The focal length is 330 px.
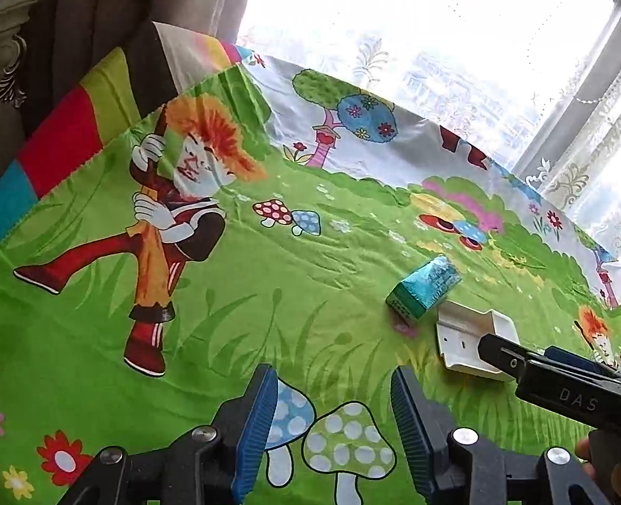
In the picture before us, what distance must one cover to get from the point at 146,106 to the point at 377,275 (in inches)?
9.71

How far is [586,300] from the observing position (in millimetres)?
403

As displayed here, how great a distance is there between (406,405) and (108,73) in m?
0.276

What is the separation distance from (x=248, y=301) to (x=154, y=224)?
0.319 ft

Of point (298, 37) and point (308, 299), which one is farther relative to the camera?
point (298, 37)

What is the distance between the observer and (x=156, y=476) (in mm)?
60

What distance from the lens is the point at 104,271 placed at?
18.3cm

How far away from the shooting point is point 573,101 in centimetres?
43.0

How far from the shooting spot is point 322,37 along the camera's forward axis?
442 mm

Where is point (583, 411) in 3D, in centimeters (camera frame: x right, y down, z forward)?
(13.1, 7.3, 10.2)

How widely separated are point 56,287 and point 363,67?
503 mm

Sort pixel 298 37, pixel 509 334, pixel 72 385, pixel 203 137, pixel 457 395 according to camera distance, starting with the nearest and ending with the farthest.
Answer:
pixel 72 385
pixel 457 395
pixel 509 334
pixel 203 137
pixel 298 37

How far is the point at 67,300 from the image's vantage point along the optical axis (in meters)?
0.152

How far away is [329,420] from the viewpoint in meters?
0.173

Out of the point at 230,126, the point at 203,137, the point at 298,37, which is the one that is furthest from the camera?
the point at 298,37

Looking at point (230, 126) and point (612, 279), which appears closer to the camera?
point (230, 126)

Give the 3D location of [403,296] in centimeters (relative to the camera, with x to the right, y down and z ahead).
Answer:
(7.1, 3.3, 24.2)

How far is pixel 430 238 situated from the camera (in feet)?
1.150

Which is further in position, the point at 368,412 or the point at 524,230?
the point at 524,230

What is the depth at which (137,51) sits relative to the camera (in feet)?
0.660

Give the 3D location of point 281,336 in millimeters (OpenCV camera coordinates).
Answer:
(-19, 54, 207)

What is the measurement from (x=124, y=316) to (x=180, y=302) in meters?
0.039

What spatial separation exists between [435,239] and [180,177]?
0.274 meters
